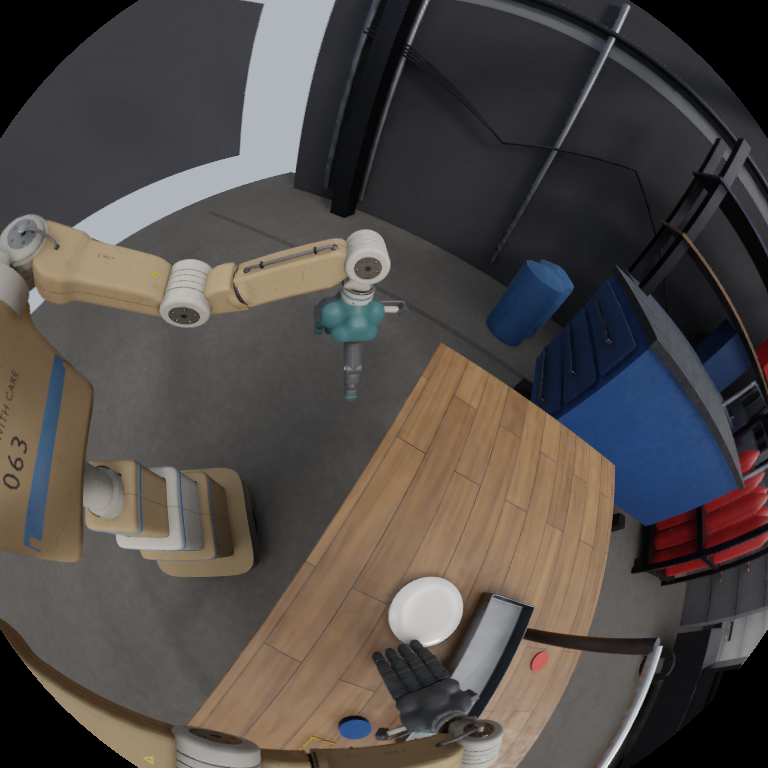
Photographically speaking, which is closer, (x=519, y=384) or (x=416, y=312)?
(x=519, y=384)

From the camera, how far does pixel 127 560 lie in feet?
2.552

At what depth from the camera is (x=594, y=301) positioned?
1.171m

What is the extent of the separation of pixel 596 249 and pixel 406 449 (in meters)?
3.232

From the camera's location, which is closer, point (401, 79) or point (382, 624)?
point (382, 624)

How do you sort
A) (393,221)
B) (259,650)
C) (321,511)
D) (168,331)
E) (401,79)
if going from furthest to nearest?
(393,221)
(401,79)
(168,331)
(321,511)
(259,650)

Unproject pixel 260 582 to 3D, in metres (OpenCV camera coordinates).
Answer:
(-0.603, 0.969, 1.001)

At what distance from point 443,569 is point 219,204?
4373 mm

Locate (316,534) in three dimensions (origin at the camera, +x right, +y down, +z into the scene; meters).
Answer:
(-0.342, 0.762, 1.219)

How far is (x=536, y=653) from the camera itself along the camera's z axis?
0.413 m

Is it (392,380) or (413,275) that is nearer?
(392,380)

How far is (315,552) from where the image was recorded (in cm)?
49.5

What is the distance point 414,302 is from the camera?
239.5cm

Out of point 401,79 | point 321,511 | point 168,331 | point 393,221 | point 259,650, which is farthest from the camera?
point 393,221

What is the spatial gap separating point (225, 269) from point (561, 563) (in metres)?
1.112

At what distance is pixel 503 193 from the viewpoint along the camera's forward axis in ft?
7.652

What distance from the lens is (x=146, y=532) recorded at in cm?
41.7

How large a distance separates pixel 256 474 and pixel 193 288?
1.194 m

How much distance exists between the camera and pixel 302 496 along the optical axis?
130.8 centimetres

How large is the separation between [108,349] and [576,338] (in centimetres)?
324.4

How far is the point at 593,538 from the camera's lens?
2.136 feet

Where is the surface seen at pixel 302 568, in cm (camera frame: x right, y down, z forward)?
(-17.1, 38.6, 46.8)

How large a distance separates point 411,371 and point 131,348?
2.139m
